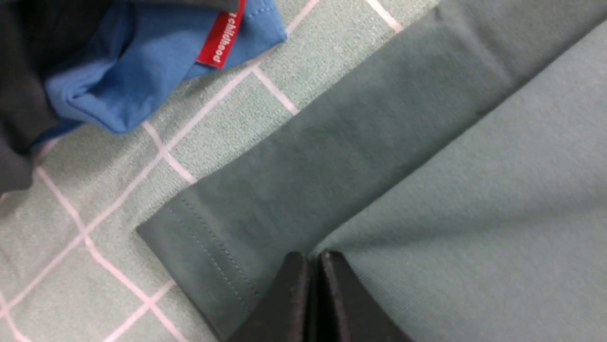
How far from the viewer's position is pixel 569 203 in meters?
0.134

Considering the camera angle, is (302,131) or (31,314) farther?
(31,314)

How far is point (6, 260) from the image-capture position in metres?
0.183

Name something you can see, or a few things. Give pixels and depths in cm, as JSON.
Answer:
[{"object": "red label", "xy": [220, 33], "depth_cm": 15.5}]

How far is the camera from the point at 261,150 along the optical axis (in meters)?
0.163

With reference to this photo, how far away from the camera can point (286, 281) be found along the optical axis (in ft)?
0.316

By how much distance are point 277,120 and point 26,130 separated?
87 mm

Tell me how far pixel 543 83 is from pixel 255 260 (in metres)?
0.117

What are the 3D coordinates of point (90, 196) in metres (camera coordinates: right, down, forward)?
(-0.089, 0.008, 0.177)

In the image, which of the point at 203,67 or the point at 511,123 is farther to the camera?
the point at 203,67

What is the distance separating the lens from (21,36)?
5.09 inches

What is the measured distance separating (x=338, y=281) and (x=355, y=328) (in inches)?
0.73

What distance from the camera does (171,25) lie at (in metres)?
0.151

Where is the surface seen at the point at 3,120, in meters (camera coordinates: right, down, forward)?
(-0.098, -0.018, 0.139)

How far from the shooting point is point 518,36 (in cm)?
14.4

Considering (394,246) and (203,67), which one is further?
(203,67)

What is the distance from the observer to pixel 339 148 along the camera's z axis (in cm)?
15.8

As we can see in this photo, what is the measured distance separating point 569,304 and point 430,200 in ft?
0.178
